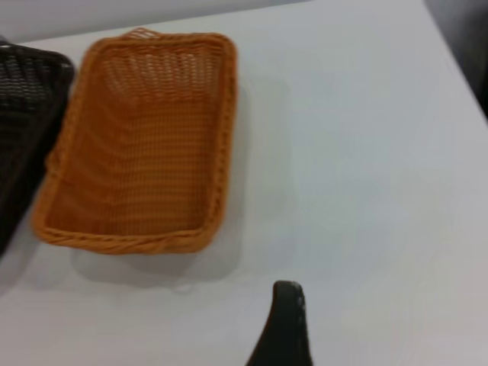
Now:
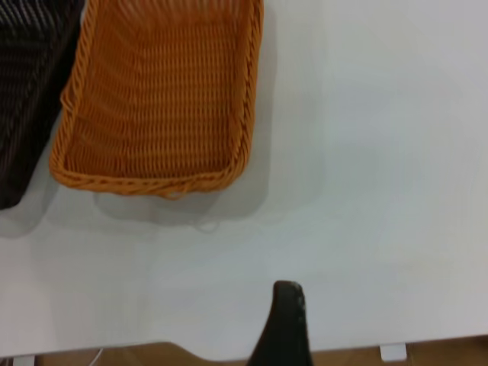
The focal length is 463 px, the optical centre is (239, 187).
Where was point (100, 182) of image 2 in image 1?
[79, 239]
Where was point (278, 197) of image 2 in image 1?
[251, 258]
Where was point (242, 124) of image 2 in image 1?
[217, 187]
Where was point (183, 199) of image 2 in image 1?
[159, 260]
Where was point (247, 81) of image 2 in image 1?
[222, 149]
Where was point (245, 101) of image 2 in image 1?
[220, 167]
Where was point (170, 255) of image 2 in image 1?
[143, 315]
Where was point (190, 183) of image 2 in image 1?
[166, 239]
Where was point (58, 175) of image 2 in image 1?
[39, 232]
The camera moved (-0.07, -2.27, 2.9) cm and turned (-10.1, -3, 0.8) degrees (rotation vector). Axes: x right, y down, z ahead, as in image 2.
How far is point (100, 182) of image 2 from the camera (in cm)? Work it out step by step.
Same point in image 1: (79, 239)
Lens distortion: small
With the camera's turn undone = (79, 239) rotated by (10.1, 3, -0.8) degrees = (107, 159)
Disparity in y = 159 - 182 = -23 px
Pixels from centre = 159 - 187 = -28 px
Depth = (focal length × move down - pixels from centre × move ahead) / disparity = (463 × (-2.27) - (-28) × 2.9) / (-23) = (-1051.01 - (-81.2)) / (-23) = -969.81 / (-23) = 42.2 cm
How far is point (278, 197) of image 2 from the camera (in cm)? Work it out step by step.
Same point in image 1: (251, 258)
Lens distortion: small
With the camera's turn undone = (251, 258) rotated by (10.1, 3, -0.8) degrees = (276, 176)
Disparity in y = 176 - 197 = -21 px
Pixels from centre = 176 - 187 = -11 px
Depth = (focal length × move down - pixels from centre × move ahead) / disparity = (463 × (-2.27) - (-11) × 2.9) / (-21) = (-1051.01 - (-31.9)) / (-21) = -1019.11 / (-21) = 48.5 cm
